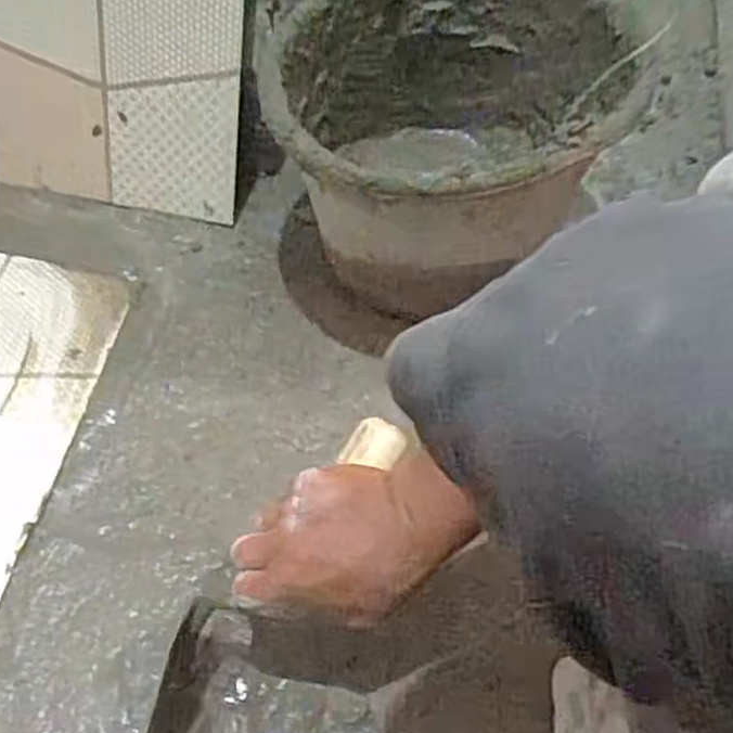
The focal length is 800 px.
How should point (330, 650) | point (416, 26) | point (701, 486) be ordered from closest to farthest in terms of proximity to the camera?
point (701, 486) → point (330, 650) → point (416, 26)

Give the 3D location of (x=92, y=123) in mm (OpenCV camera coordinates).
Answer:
(-261, -229, 763)

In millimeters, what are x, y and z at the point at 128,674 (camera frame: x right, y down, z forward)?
(-165, 214, 526)

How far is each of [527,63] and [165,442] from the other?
460 mm

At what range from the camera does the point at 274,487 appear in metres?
0.63

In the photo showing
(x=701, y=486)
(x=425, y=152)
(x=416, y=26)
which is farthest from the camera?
(x=425, y=152)

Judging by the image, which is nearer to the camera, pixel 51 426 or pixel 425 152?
pixel 51 426

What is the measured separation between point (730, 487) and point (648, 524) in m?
0.02

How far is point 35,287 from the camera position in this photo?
71.5 cm

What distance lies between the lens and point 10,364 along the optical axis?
66.6cm

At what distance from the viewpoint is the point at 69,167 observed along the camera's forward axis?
796mm

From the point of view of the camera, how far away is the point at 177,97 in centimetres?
73.4

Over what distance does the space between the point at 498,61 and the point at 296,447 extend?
38.8 cm

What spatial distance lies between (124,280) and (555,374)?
60.3cm

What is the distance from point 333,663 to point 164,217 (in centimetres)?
46.7

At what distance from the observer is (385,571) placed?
42.9 cm

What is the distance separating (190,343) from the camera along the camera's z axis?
70.3 centimetres

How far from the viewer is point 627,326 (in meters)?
0.19

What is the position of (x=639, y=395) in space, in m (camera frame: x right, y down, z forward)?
(0.060, 0.007, 0.186)

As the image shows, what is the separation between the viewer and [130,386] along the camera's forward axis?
673 millimetres

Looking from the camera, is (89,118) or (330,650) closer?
(330,650)

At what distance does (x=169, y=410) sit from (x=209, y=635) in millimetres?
202

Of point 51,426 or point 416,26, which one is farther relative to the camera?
point 416,26
